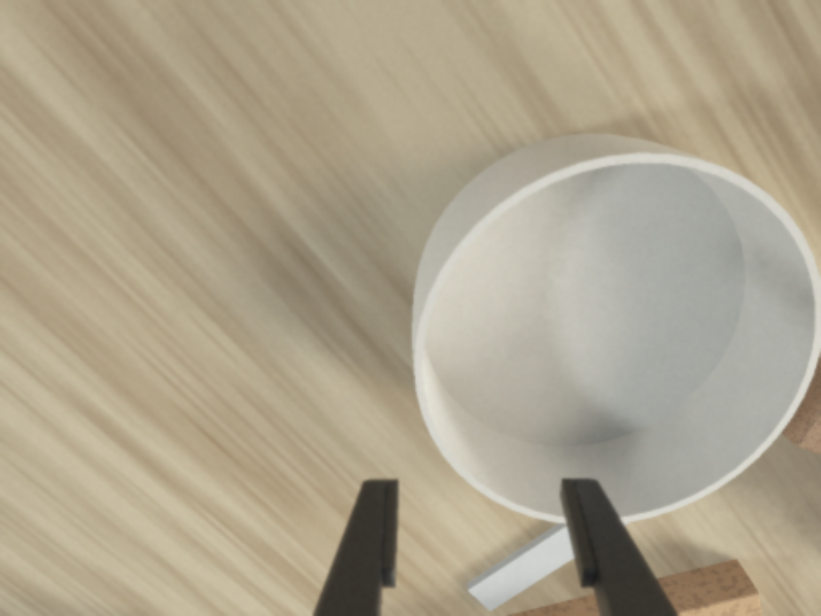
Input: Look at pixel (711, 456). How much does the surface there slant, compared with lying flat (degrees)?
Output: 89 deg
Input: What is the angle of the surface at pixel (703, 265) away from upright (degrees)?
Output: 90 deg
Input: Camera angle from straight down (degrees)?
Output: 23 deg
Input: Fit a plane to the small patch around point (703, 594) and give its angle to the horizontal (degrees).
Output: 90 deg
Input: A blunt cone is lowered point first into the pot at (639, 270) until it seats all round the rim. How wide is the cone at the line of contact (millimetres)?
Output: 101 mm
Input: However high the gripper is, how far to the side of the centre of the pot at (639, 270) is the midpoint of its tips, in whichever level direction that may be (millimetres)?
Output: 43 mm
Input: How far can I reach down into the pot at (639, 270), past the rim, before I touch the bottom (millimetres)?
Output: 34 mm
